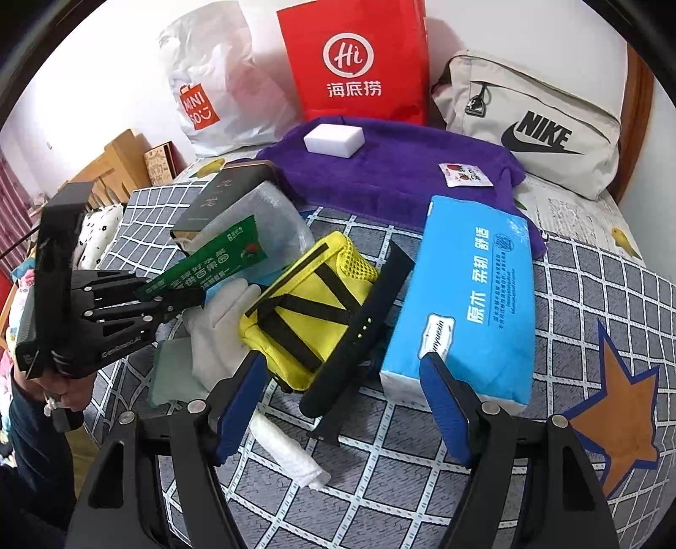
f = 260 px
Compute the depth of the red bag in camera coordinates. Write 'skip' for anything that's not in the picture.
Maybe 30 centimeters.
Depth to the blue tissue pack, please. Write 'skip' for anything that's not in the picture.
It's 14 centimeters away.
how far away is the white sponge from the camera in this shot
Write 'skip' for anything that's not in the picture.
34 centimeters from the camera.
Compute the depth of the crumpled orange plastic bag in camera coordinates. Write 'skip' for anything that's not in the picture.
skip
What distance is the point at (518, 370) from the camera at?
The camera is 11 centimeters from the point at (518, 370).
Could you work out the distance between the point at (259, 452) and the point at (361, 88)?
Just about 49 centimeters.
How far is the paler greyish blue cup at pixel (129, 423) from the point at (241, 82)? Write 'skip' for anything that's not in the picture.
skip
Identify whichever of the Nike bag and the point at (405, 120) lies farther from the camera. Write 'skip' for anything that's not in the picture.
The point at (405, 120) is farther.
